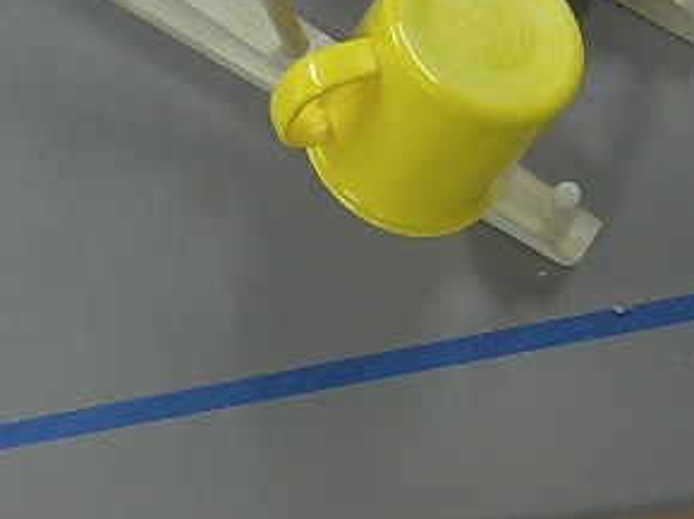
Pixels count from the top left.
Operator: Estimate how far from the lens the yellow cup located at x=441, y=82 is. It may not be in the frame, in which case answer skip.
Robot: about 32.3 cm
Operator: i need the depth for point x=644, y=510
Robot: about 40.4 cm
